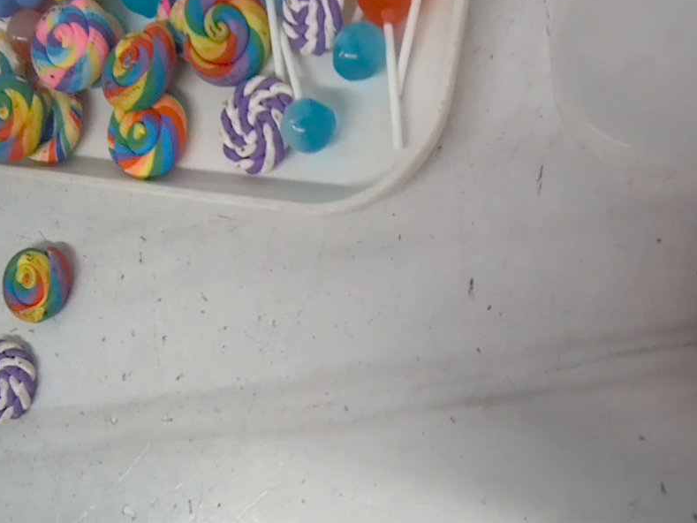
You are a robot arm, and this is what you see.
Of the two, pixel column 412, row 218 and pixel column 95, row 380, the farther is pixel column 95, row 380.
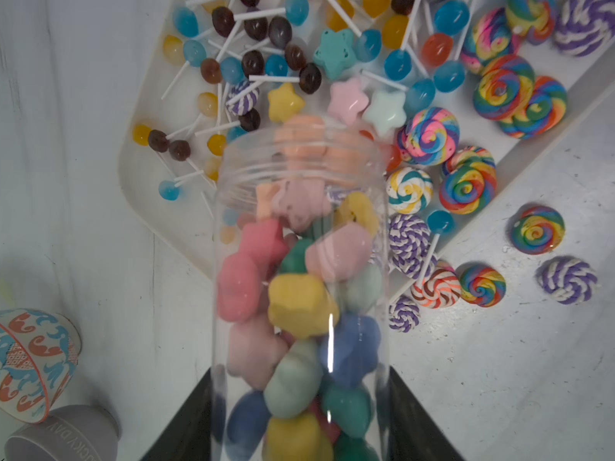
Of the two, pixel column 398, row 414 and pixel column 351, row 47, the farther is pixel column 351, row 47.
